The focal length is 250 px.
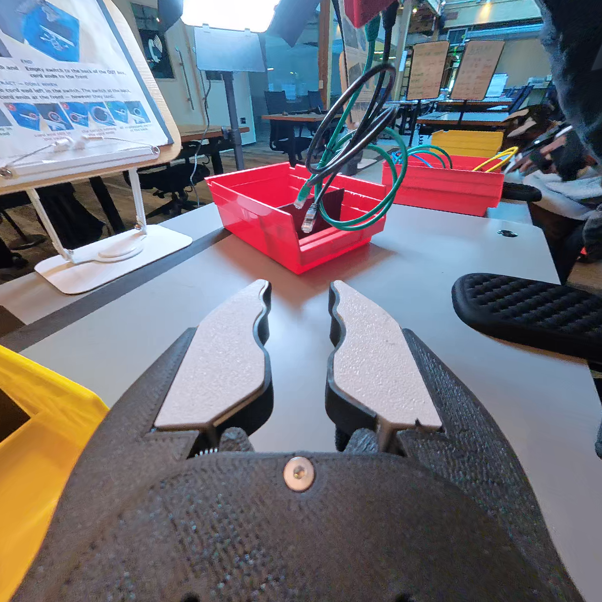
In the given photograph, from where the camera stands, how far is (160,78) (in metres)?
4.082

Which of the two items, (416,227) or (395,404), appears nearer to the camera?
(395,404)

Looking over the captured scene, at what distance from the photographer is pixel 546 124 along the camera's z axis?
668mm

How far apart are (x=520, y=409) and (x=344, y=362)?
256mm

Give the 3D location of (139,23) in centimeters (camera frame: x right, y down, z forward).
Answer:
(-233.5, -402.4, 365.6)

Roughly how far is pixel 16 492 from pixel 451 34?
25.020 feet

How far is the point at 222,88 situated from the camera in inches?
193.71

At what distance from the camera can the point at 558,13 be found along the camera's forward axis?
0.230 metres

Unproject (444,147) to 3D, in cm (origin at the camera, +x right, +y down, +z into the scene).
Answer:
(71.1, -76.0, 124.8)

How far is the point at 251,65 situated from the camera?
0.650m

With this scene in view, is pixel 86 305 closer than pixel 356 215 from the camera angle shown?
Yes

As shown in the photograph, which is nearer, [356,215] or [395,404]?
[395,404]

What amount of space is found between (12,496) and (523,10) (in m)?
7.509

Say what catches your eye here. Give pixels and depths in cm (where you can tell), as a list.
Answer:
- white stand [97,254]: 45.8 cm
- black armrest [528,312]: 30.6 cm
- switch [368,11]: 18.9 cm
- black cord [351,137]
- grey table [459,357]: 27.9 cm
- empty red bin [293,218]

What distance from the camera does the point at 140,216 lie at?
50.3 cm

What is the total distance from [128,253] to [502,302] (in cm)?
59.6

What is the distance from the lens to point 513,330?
28.9 cm

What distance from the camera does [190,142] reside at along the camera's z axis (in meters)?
1.995
